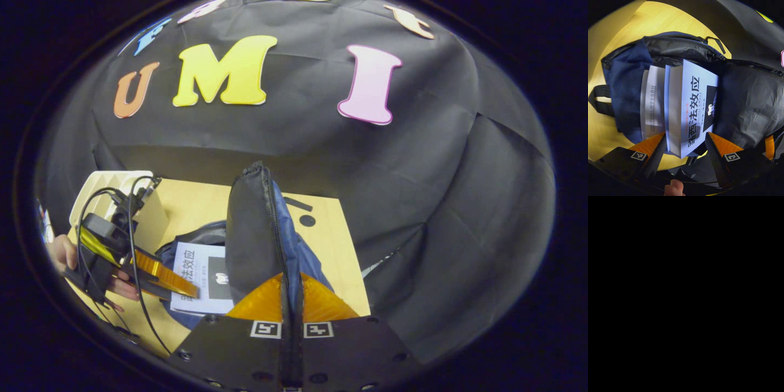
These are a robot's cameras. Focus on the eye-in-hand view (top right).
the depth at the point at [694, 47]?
The photo places the point at [694, 47] at a depth of 154mm.

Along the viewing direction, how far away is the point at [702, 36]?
The camera is separated from the point at [702, 36] by 273mm.

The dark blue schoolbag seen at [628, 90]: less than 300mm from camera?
yep

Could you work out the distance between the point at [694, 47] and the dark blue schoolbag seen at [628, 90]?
Taking depth into account, the point at [694, 47] and the dark blue schoolbag seen at [628, 90] are 159mm apart.

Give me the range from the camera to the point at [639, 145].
In this image, the depth of the point at [639, 145] is roughly 82mm.

